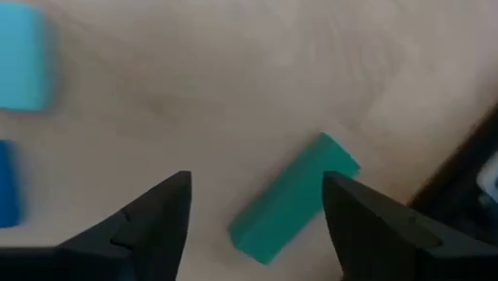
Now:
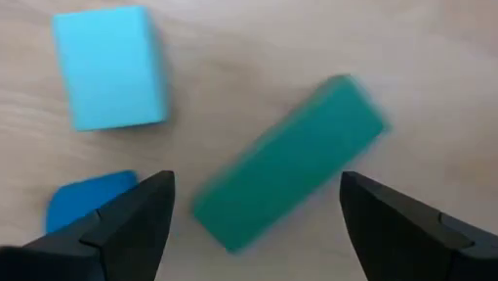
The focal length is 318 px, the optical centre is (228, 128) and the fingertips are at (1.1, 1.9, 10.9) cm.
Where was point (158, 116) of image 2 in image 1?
[35, 106]
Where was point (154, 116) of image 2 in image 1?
[31, 105]
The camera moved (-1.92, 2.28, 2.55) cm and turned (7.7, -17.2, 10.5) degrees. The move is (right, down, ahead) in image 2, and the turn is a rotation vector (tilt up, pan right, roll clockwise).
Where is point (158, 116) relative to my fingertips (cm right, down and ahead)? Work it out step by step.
Match in image 1: (35, 106)
Lens distortion: small
With the camera's turn undone = (35, 106) rotated by (-7.7, 17.2, -10.5) degrees = (150, 172)
Disparity in y = 172 − 116 = 56 px
Pixels from centre = 172 − 128 = 44 px
Depth = (focal length × move down − pixels from centre × move ahead) / disparity = (318 × 2.28 − 44 × 2.55) / 56 = (725.04 − 112.2) / 56 = 612.84 / 56 = 10.9 cm
Right of the camera = (x − centre x) × depth / focal length = (158 − 228) × 10.9 / 318 = -2.4 cm
Down from the camera = (y − centre y) × depth / focal length = (116 − 128) × 10.9 / 318 = -0.4 cm
Offset = (right, down, depth) − fingertips = (-2.4, -0.4, 10.9) − (1.1, 1.9, 10.9) = (-3.5, -2.3, 0.0) cm
Would closing now pinch that exact spot? no
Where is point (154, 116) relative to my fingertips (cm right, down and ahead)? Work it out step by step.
Match in image 1: (31, 105)
Lens distortion: small
With the camera's turn undone = (31, 105) rotated by (-7.7, 17.2, -10.5) degrees = (147, 172)
Disparity in y = 172 − 116 = 56 px
Pixels from centre = 172 − 128 = 44 px
Depth = (focal length × move down − pixels from centre × move ahead) / disparity = (318 × 2.28 − 44 × 2.55) / 56 = (725.04 − 112.2) / 56 = 612.84 / 56 = 10.9 cm
Right of the camera = (x − centre x) × depth / focal length = (154 − 228) × 10.9 / 318 = -2.5 cm
Down from the camera = (y − centre y) × depth / focal length = (116 − 128) × 10.9 / 318 = -0.4 cm
Offset = (right, down, depth) − fingertips = (-2.5, -0.4, 10.9) − (1.1, 1.9, 10.9) = (-3.6, -2.3, 0.0) cm
Would closing now pinch that exact spot? no
